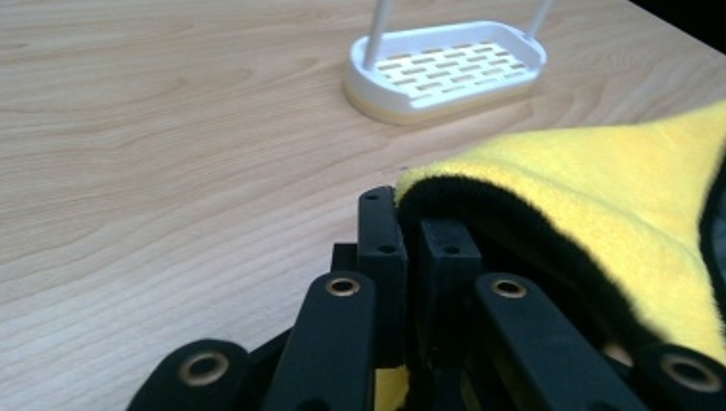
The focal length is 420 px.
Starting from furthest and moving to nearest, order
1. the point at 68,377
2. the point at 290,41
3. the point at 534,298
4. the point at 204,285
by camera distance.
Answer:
the point at 290,41 → the point at 204,285 → the point at 68,377 → the point at 534,298

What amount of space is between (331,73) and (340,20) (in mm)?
81

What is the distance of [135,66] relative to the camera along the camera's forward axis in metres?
0.25

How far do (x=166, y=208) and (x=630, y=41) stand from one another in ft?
1.58

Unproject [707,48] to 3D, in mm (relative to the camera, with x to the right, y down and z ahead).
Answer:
(393, -179, 470)

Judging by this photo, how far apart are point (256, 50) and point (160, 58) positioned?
63 millimetres

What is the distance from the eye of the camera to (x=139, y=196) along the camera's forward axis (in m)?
0.19

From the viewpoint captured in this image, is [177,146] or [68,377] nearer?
[68,377]

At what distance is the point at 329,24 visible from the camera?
332 millimetres

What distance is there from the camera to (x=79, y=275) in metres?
0.17

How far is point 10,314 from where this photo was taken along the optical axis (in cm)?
15.1

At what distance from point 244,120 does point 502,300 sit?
0.673 ft

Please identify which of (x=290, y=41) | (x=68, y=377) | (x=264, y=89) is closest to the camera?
(x=68, y=377)

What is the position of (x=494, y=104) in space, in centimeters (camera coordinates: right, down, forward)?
(9.7, -7.4, 30.5)

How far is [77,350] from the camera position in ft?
0.48

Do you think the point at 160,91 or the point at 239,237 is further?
the point at 160,91

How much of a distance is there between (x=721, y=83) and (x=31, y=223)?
0.57 metres

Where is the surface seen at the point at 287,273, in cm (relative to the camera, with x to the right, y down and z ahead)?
(-3.4, 3.0, 18.4)

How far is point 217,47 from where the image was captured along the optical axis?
28.1 centimetres

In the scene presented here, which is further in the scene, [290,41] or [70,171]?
[290,41]

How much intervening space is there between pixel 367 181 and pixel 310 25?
0.17 m

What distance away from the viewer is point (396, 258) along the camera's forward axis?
0.261 feet

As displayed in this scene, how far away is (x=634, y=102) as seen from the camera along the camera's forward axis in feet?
1.15
